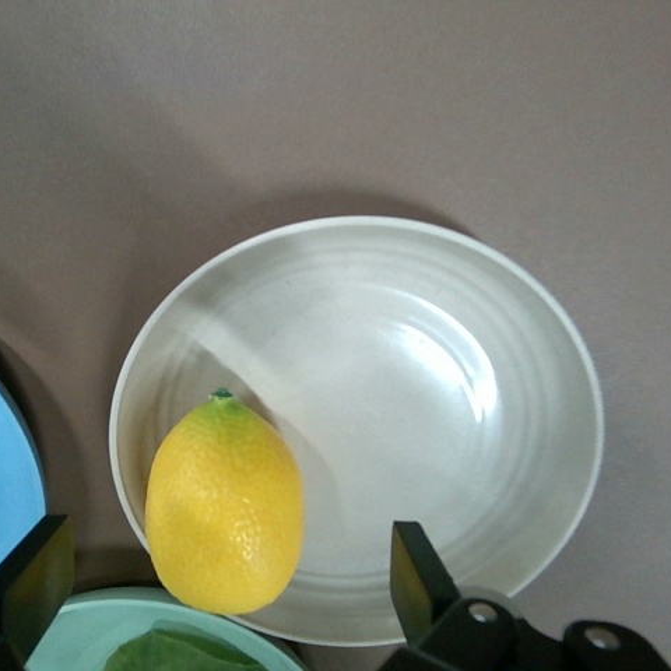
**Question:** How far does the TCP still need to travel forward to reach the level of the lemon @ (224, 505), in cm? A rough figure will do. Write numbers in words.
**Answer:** Three centimetres

